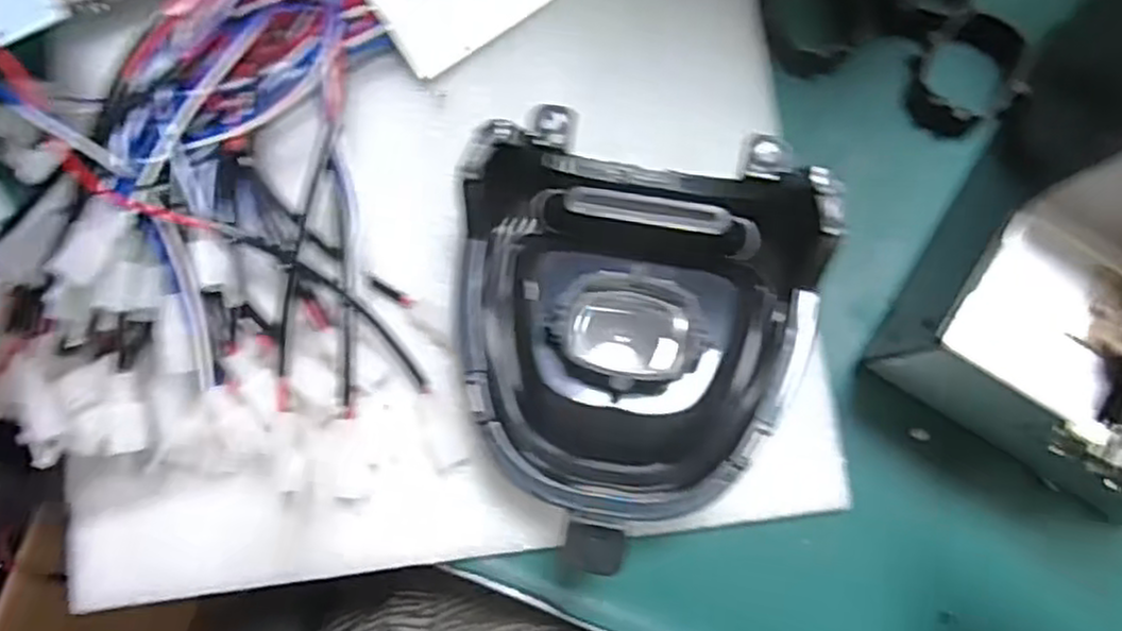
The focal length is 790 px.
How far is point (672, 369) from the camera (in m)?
0.265
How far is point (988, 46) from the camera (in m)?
0.325
